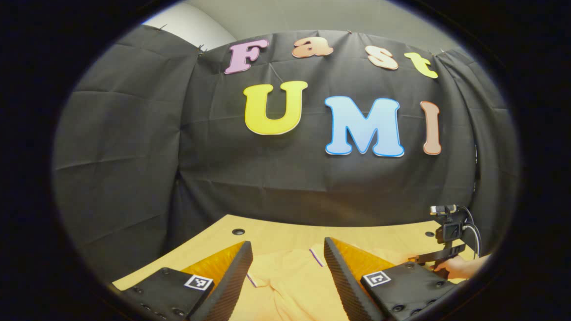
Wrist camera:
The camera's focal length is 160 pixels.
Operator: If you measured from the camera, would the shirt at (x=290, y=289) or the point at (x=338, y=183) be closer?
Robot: The shirt at (x=290, y=289)
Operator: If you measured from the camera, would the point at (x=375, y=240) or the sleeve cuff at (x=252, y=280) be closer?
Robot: The sleeve cuff at (x=252, y=280)
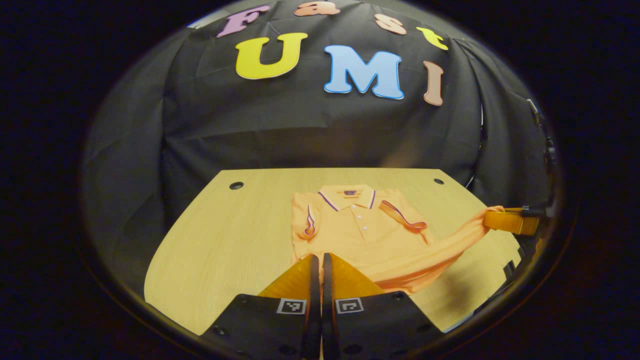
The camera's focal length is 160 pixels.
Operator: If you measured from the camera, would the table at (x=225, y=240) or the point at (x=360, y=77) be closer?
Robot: The table at (x=225, y=240)
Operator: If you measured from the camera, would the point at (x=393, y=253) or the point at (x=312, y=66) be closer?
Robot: The point at (x=393, y=253)
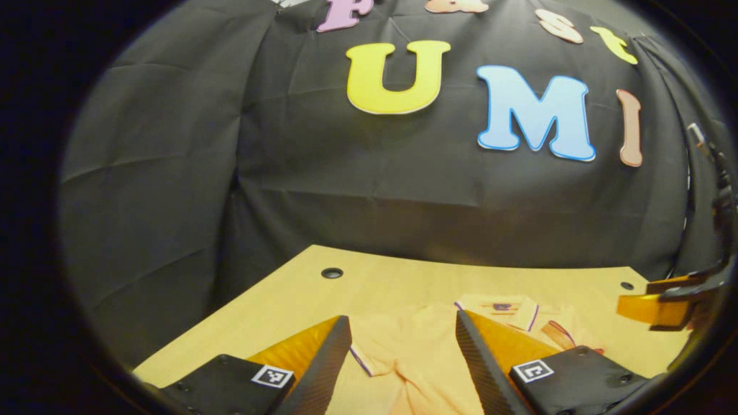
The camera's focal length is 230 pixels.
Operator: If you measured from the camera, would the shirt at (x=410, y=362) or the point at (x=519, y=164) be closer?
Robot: The shirt at (x=410, y=362)
